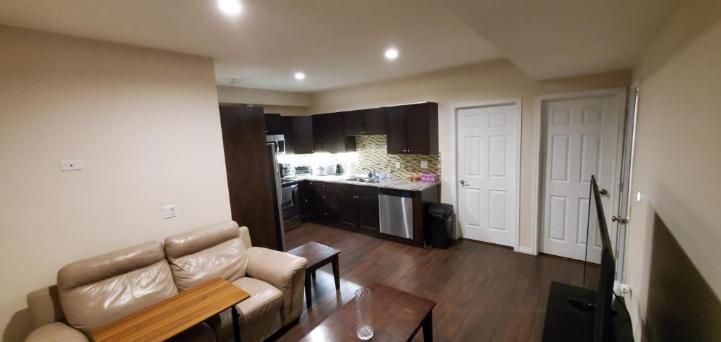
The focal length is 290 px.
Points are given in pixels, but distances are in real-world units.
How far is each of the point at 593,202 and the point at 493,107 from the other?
242 centimetres

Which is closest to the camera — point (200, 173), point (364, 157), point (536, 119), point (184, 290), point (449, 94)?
point (184, 290)

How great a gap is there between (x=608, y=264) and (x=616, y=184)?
2992mm

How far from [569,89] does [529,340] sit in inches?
103

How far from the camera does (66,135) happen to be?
2.16 m

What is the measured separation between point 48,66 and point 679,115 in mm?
3707

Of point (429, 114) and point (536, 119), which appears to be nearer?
point (536, 119)

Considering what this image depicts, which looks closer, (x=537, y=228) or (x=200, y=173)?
(x=200, y=173)

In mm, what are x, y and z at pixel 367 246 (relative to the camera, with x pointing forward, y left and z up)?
(4324, -109, -1108)

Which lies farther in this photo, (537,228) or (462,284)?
(537,228)

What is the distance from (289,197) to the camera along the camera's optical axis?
509 centimetres

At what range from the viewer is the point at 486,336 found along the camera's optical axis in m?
2.36

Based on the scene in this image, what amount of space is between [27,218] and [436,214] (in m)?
3.88

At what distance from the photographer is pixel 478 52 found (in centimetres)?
318

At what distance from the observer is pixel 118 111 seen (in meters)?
2.39

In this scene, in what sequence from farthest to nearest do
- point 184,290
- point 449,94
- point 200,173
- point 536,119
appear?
1. point 449,94
2. point 536,119
3. point 200,173
4. point 184,290

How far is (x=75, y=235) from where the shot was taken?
7.28ft

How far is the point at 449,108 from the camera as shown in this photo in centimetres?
414

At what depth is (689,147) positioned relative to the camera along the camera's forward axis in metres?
1.13

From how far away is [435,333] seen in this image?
241 cm

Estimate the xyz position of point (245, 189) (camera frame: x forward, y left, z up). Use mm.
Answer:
(3463, 1356, -216)

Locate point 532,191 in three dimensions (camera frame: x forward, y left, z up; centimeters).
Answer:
(365, -214, -25)

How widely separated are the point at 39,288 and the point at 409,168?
13.6 feet
